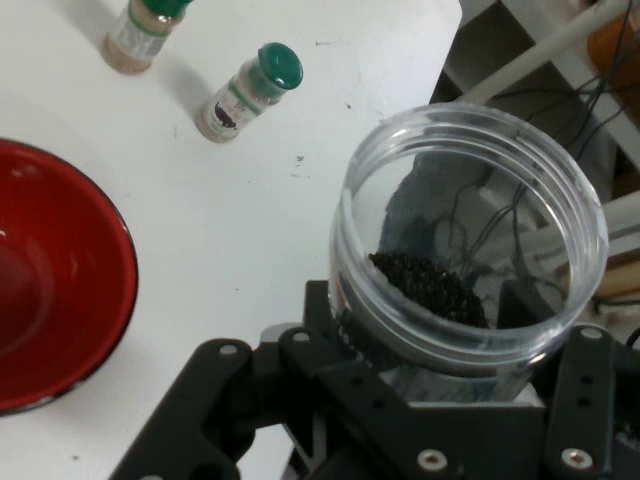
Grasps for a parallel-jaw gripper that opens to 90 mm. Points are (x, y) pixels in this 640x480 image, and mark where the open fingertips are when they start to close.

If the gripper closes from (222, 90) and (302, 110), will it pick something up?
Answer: Yes

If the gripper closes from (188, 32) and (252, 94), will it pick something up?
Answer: No

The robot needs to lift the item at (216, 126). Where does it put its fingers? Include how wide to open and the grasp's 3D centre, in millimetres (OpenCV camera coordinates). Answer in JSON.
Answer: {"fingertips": [[231, 52], [287, 114]], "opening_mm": 61, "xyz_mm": [-46, -118, 460]}

